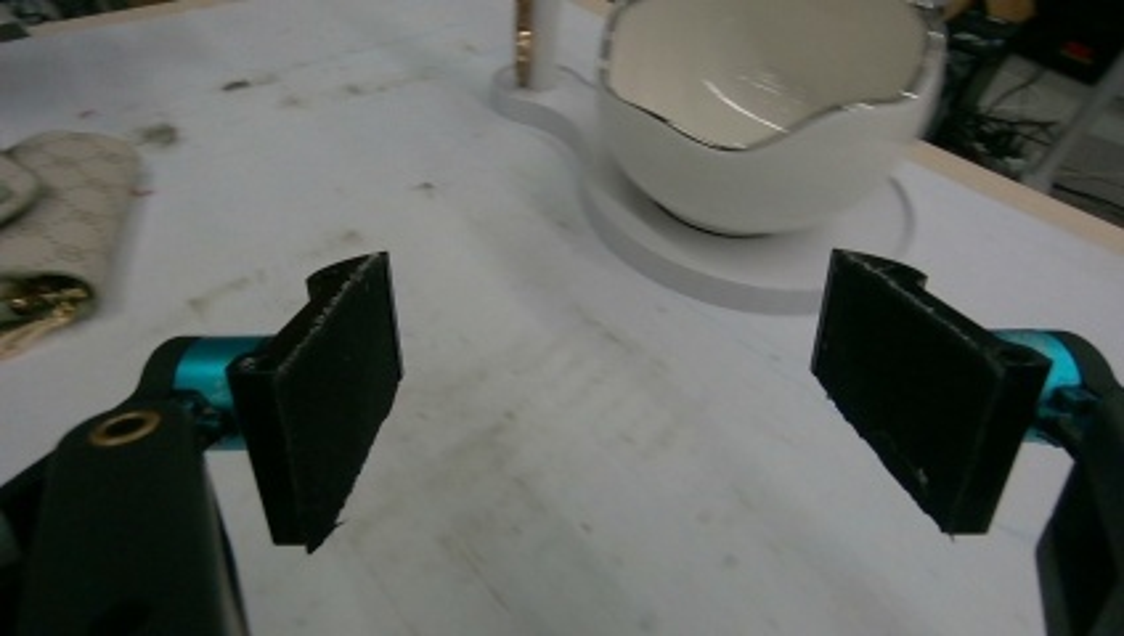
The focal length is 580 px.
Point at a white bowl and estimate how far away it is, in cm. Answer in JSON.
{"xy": [770, 96], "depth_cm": 28.6}
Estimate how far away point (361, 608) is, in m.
0.154
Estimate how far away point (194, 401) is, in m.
0.078
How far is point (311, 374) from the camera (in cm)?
7.9
